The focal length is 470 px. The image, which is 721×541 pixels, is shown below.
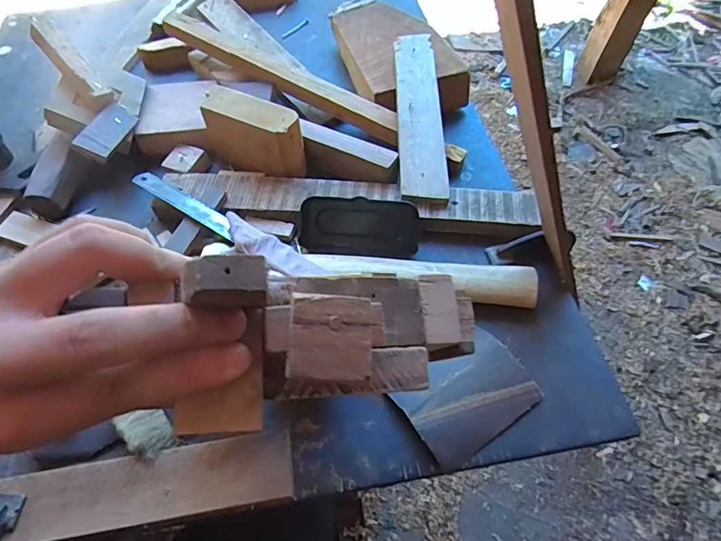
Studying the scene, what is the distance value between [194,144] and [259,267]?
0.41 meters

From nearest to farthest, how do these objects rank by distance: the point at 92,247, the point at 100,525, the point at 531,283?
the point at 92,247, the point at 100,525, the point at 531,283

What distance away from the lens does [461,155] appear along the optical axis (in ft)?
1.65

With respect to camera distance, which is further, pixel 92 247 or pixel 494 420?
pixel 494 420

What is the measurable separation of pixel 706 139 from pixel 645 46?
0.54 m

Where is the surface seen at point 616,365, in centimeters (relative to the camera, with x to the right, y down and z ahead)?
(62.6, 23.4, 119.8)

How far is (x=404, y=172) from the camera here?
18.14 inches

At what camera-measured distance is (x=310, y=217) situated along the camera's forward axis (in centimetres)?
43.6

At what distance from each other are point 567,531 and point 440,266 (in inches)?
34.18

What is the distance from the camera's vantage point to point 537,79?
1767 millimetres

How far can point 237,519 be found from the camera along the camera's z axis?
48.1 cm

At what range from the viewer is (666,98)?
177.6cm

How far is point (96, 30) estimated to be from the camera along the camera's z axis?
694mm

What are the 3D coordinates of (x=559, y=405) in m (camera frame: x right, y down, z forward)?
(0.151, 0.102, 0.368)

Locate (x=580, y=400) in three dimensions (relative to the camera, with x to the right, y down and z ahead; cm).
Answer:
(16.7, 9.9, 37.0)

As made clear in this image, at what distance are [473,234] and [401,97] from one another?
0.17m

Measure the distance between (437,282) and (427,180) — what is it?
0.24 meters

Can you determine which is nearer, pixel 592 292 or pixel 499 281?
pixel 499 281

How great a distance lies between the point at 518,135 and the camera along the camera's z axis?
5.300 ft

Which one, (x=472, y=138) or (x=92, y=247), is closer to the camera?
(x=92, y=247)

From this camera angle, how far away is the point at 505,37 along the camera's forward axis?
191.7 cm

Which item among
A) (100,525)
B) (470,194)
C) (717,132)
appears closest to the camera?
(100,525)

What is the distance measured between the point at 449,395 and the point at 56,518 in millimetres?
293
